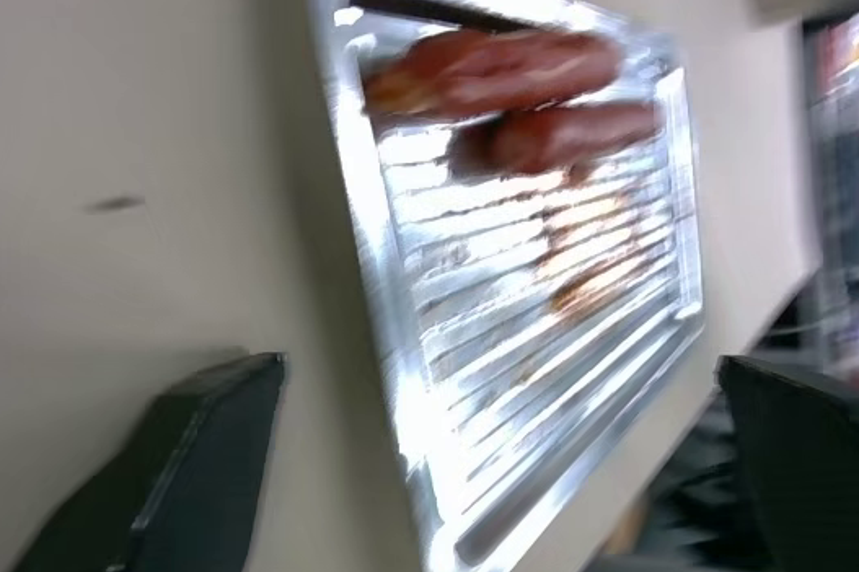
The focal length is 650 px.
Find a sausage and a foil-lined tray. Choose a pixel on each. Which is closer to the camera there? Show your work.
Sausage: at (463, 74), depth ≈ 12.6 cm
Foil-lined tray: at (535, 303), depth ≈ 18.8 cm
Comparison: 12.6 < 18.8
Answer: sausage
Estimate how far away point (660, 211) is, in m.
0.278
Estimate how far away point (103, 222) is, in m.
0.087
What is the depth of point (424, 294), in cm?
14.6
